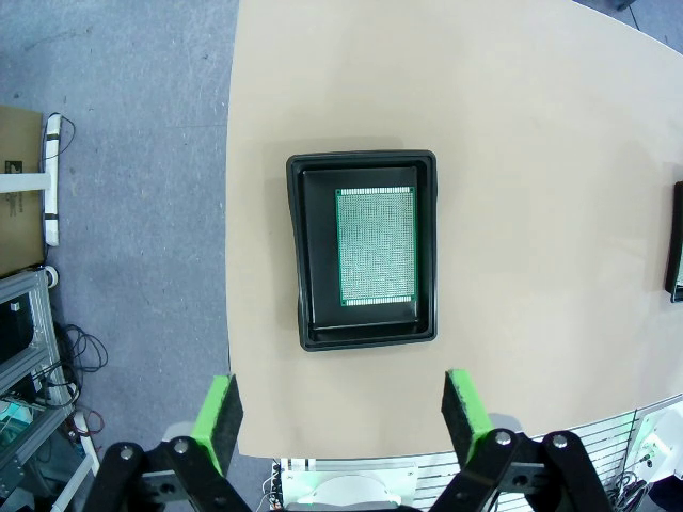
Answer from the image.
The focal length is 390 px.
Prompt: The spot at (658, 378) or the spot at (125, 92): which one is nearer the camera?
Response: the spot at (658, 378)

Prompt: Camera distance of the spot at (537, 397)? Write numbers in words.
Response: forty-five centimetres

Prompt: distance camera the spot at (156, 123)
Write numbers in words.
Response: one hundred fourteen centimetres

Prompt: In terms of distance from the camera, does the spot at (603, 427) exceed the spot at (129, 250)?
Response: no

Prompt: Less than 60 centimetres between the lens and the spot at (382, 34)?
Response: yes

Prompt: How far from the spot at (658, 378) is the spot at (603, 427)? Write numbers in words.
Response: twenty-three centimetres

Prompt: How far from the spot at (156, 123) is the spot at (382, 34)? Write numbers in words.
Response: one hundred seven centimetres

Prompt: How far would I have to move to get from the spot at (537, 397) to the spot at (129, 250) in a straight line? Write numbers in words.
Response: one hundred thirty centimetres

